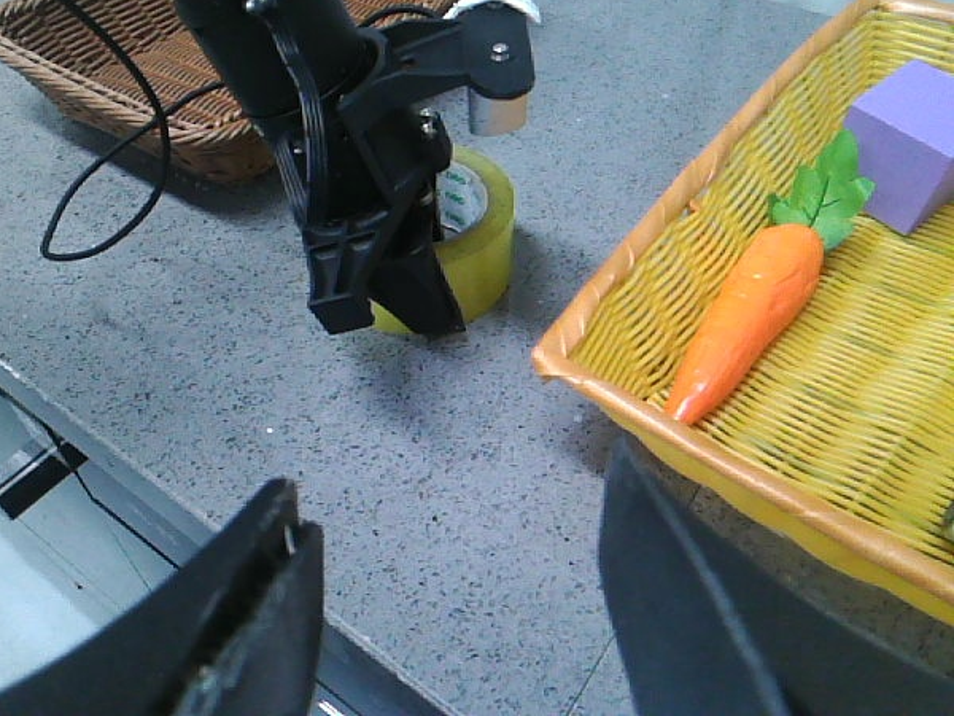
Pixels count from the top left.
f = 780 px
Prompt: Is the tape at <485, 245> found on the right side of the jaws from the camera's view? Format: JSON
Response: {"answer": true}

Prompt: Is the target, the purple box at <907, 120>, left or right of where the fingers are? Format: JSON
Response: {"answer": "right"}

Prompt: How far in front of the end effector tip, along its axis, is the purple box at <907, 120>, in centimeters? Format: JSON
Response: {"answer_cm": 32.6}

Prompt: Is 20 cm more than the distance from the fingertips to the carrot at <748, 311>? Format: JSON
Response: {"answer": false}

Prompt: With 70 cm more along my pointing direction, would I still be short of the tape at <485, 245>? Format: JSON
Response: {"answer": false}

